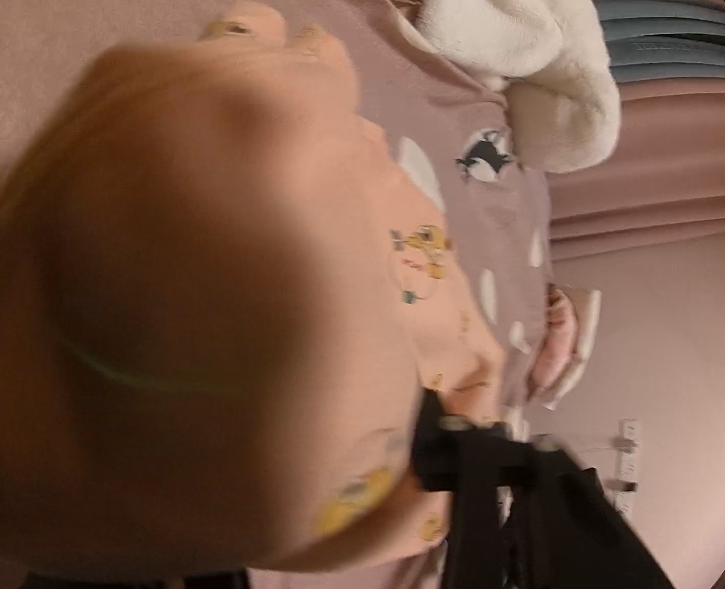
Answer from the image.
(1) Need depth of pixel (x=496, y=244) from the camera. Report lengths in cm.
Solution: 38.1 cm
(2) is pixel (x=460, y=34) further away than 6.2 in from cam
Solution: yep
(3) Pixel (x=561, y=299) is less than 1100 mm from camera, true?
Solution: yep
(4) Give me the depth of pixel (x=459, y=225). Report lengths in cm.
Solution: 28.8 cm
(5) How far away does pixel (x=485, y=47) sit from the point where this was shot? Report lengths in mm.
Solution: 212 mm
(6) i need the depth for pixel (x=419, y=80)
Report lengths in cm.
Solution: 23.6 cm
